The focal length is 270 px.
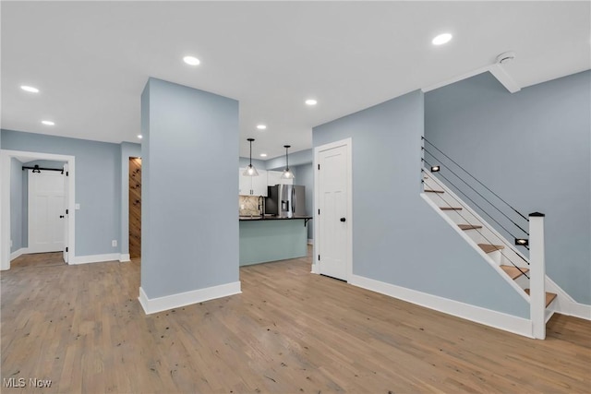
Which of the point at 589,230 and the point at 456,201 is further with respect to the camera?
the point at 456,201

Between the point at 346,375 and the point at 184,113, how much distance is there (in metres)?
3.12

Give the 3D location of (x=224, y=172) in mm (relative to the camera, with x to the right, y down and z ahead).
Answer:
(-927, -327, 3516)

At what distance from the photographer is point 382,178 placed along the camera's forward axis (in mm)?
3713

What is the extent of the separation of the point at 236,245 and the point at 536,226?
10.5ft

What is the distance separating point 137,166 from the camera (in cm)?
614

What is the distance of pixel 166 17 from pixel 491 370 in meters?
3.53

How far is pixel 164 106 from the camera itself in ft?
10.1

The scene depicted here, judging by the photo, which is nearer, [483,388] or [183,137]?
[483,388]

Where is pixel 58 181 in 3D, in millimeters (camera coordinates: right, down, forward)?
(-6282, -416, 7102)

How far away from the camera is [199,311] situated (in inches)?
118

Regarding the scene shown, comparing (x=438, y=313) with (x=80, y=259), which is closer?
(x=438, y=313)

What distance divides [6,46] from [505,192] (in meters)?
5.58

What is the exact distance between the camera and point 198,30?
219 centimetres

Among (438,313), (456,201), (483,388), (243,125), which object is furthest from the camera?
(243,125)

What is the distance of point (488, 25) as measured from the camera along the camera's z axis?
212cm

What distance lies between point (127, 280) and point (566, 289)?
5.89 m

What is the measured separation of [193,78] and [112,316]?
275 centimetres

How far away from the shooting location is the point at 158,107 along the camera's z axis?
3043 mm

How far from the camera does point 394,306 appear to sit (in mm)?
3176

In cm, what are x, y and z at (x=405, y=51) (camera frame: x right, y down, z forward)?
(103, -136, 249)

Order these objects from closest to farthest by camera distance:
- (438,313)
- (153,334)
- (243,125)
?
(153,334) → (438,313) → (243,125)

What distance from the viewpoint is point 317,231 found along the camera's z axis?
4.68 m
